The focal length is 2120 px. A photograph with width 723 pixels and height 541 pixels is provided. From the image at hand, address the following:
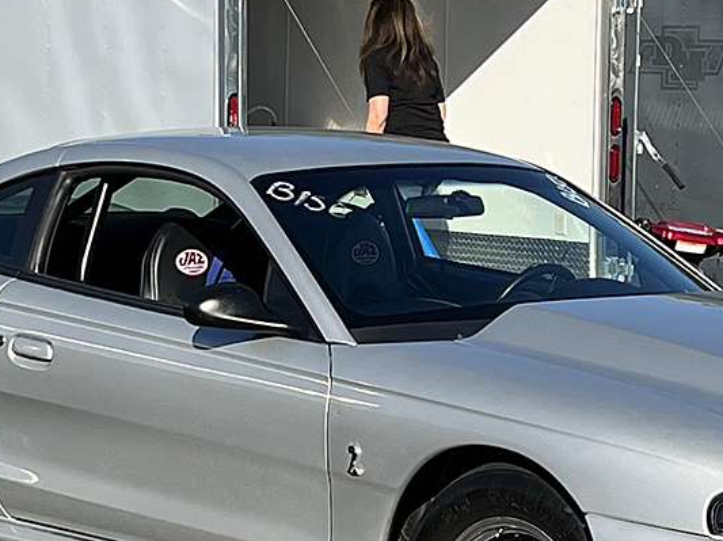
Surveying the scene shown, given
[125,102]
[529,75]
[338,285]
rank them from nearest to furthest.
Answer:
[338,285], [125,102], [529,75]

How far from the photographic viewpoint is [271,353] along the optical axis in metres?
5.76

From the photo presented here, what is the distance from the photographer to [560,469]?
199 inches

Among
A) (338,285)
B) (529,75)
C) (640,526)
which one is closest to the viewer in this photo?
(640,526)

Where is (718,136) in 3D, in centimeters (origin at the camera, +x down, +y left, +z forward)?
(-80, -211, 1247)

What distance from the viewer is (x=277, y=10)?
15545 mm

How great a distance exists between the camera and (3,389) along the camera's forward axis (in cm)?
644

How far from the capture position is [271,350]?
5.77 meters

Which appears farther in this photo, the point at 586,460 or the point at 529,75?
the point at 529,75

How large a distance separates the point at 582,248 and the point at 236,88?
3.45m

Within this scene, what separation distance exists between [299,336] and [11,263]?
4.28 ft

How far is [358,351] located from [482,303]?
0.52 m

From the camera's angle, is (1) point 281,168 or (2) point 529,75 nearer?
(1) point 281,168

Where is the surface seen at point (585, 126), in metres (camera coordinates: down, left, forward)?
(-0.82, -1.27, 11.99)

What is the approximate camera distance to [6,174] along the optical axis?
22.5ft

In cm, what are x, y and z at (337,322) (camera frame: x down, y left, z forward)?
(14, 7, 572)

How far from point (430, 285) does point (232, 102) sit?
12.4 feet

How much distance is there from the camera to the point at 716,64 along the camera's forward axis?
12.5m

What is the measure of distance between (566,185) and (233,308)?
1.75m

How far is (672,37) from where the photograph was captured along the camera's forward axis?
42.0 feet

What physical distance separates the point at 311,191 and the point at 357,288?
0.43 meters

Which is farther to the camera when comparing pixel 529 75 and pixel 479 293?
pixel 529 75

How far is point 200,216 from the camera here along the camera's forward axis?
6410 mm
